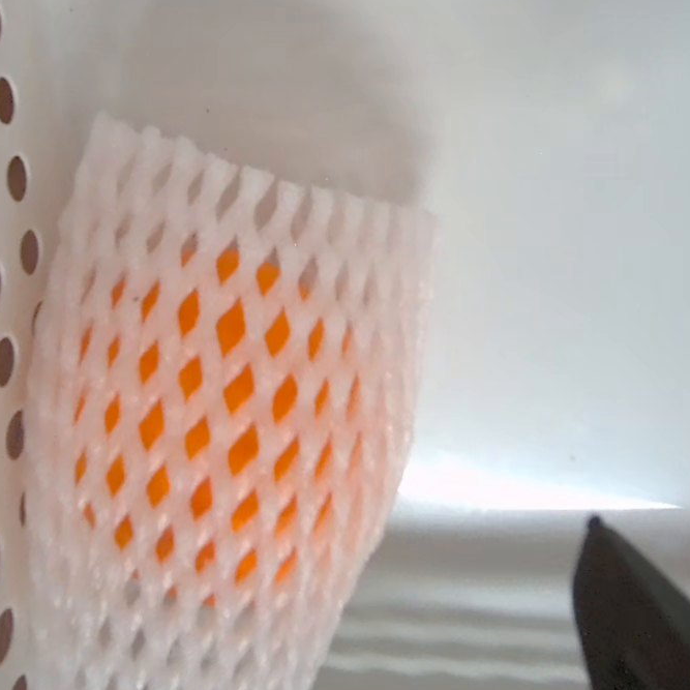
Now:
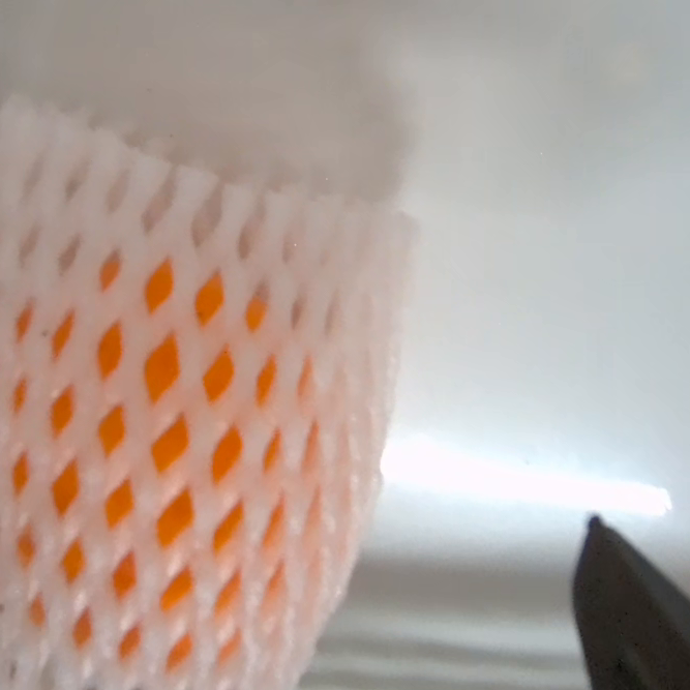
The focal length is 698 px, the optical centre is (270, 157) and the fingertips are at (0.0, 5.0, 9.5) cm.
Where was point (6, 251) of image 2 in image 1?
[111, 241]
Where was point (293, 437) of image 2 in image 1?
[339, 386]
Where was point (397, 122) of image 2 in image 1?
[419, 132]
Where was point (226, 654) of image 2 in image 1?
[283, 570]
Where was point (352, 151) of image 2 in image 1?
[380, 157]
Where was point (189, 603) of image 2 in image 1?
[255, 522]
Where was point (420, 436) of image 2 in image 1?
[445, 415]
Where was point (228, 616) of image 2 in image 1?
[286, 535]
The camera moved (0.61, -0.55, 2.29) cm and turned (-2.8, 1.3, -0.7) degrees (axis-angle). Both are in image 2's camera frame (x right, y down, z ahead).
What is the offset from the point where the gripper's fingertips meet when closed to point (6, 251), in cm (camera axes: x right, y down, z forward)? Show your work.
In image 1: (111, 241)
Lens distortion: small
Corrected for the turn = (111, 241) rotated by (2.8, -1.3, 0.7) degrees = (94, 205)
Parallax in x = 94 − 6 = 88 px
Pixels from centre = 94 − 270 = -176 px
Depth = (focal length × move right − pixels from centre × move ahead) ÷ parallax = (698 × 0.61 − (-176) × 2.29) ÷ 88 = (425.78 − (-403.04)) ÷ 88 = 828.82 ÷ 88 = 9.4 cm
Right of the camera = (x − centre x) × depth ÷ focal length = (6 − 270) × 9.4 ÷ 698 = -3.6 cm
Down from the camera = (y − centre y) × depth ÷ focal length = (251 − 157) × 9.4 ÷ 698 = 1.3 cm
Offset = (right, down, depth) − fingertips = (-3.6, 1.3, 9.4) − (0.0, 5.0, 9.5) = (-3.6, -3.7, -0.1) cm
Is that point where the fingertips would close? no
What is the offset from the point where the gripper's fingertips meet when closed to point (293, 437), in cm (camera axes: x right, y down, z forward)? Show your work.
In image 1: (339, 386)
Lens distortion: small
Corrected for the turn = (339, 386) rotated by (2.8, -1.3, 0.7) degrees = (320, 349)
Parallax in y = 349 − 437 = -88 px
Pixels from centre = 349 − 157 = 192 px
Depth = (focal length × move down − pixels from centre × move ahead) ÷ parallax = (698 × (-0.55) − 192 × 2.29) ÷ (-88) = (-383.9 − 439.68) ÷ (-88) = -823.58 ÷ (-88) = 9.4 cm
Right of the camera ≈ 0.3 cm
Down from the camera ≈ 3.5 cm
Offset = (right, down, depth) − fingertips = (0.3, 3.5, 9.4) − (0.0, 5.0, 9.5) = (0.3, -1.5, -0.1) cm
Is that point where the fingertips would close? maybe
